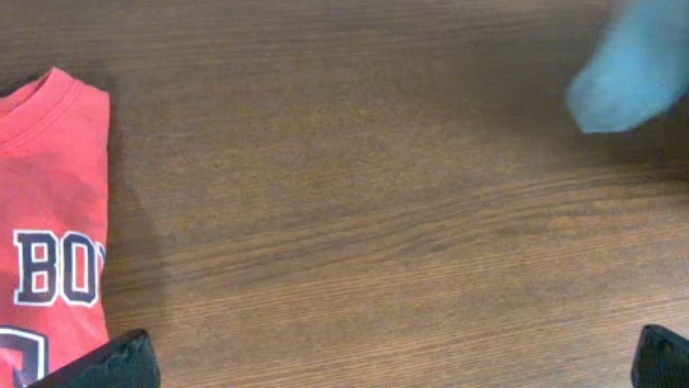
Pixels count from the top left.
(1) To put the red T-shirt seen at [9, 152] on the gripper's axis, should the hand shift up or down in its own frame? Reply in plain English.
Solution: To aim directly at the red T-shirt seen at [9, 152], the end effector must shift, in its own frame, down.
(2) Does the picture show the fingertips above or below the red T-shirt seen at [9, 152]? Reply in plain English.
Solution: In the picture, the fingertips are below the red T-shirt seen at [9, 152].
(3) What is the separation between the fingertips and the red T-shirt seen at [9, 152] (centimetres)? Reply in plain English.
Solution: The red T-shirt sits 31.5 cm from the gripper's fingertips.
